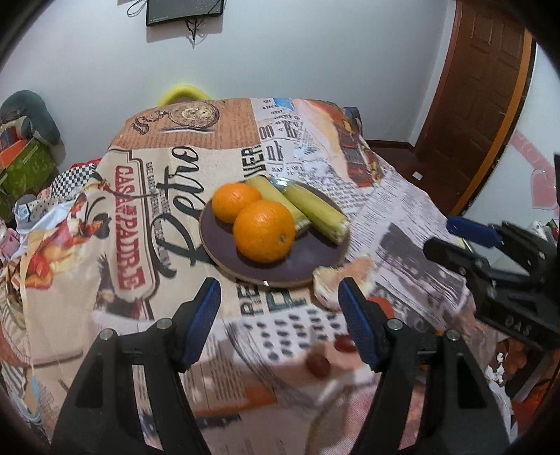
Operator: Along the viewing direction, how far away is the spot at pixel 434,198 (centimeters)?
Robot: That's 139.4 cm.
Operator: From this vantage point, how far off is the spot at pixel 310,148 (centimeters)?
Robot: Close to 42.5 cm.
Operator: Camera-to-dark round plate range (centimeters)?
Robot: About 25.1 cm.
